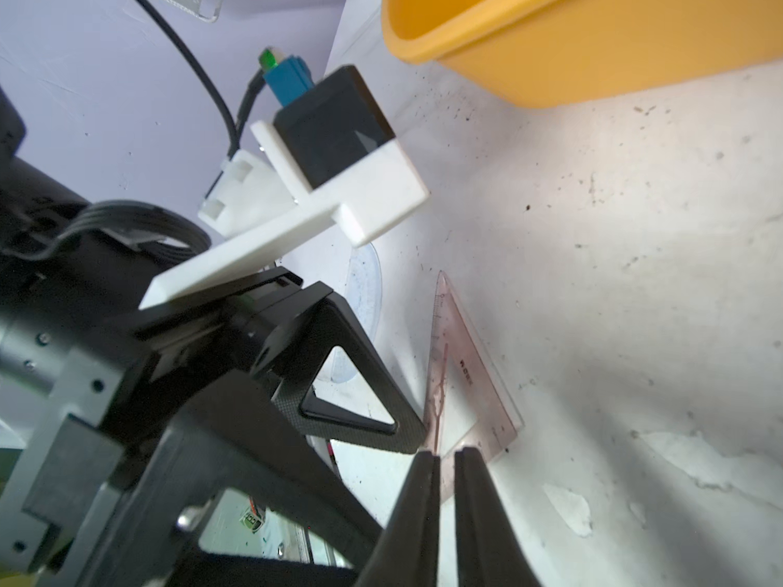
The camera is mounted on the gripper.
In which direction and by how much should the end effector translate sideways to align with the ruler near (492, 432)?

0.8 inches to the right.

In which direction and by how much should the end effector translate sideways to align with the yellow storage box near (478, 24)?

0.3 inches to the right.

Q: Based on the wrist camera image, which vertical direction must the end effector shift to point directly at the yellow storage box near (478, 24)?

Up.

